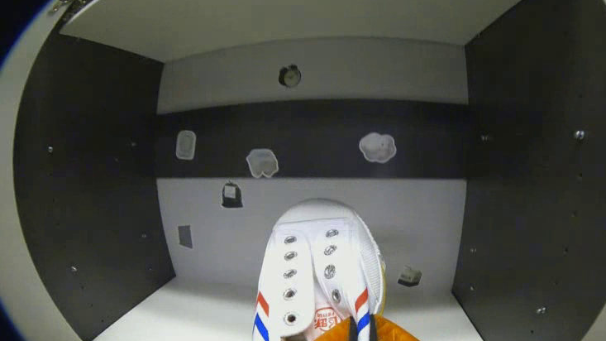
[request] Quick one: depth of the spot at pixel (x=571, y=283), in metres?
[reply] 0.09 m.
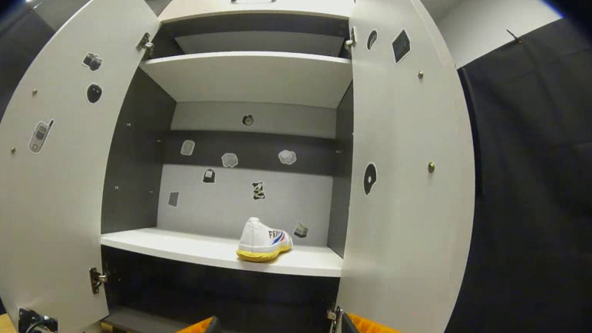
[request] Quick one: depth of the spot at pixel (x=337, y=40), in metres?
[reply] 0.58 m.
